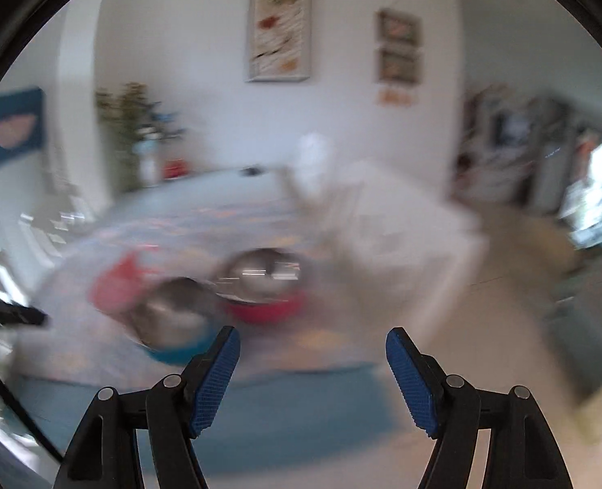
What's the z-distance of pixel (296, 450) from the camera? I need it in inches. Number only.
6.9
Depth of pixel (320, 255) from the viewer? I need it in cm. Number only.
45.9
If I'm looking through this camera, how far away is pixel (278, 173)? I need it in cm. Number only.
99.0
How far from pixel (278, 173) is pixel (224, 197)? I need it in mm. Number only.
326
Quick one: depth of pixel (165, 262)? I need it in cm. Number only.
43.4
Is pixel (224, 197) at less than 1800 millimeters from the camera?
yes
